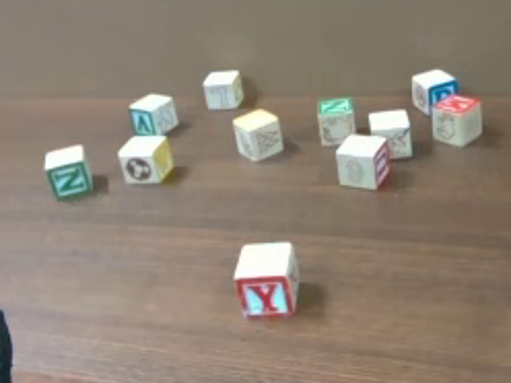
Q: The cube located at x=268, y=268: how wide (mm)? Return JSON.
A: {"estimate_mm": 35}
